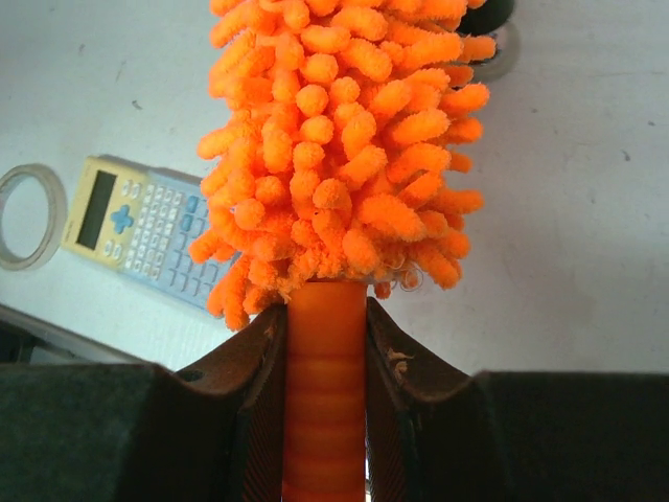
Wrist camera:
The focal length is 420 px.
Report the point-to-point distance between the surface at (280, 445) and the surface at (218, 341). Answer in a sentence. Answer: From the surface at (280, 445) to the surface at (218, 341) it is 7.5 in.
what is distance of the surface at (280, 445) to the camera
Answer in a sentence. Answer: Looking through the camera, the surface at (280, 445) is about 4.1 in away.
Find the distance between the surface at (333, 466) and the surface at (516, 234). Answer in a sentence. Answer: Measured in 3D, the distance from the surface at (333, 466) to the surface at (516, 234) is 6.5 in.
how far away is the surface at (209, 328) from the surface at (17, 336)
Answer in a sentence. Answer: A straight line from the surface at (17, 336) to the surface at (209, 328) would be 7.4 in long.
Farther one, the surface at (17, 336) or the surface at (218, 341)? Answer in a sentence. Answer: Comparing the surface at (17, 336) with the surface at (218, 341), the object at greater depth is the surface at (17, 336).
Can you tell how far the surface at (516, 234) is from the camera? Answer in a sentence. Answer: Measured from the camera, the surface at (516, 234) is 8.8 in away.
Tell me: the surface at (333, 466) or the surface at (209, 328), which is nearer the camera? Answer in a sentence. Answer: Between the surface at (209, 328) and the surface at (333, 466), the nearer to the camera turns out to be the surface at (333, 466).
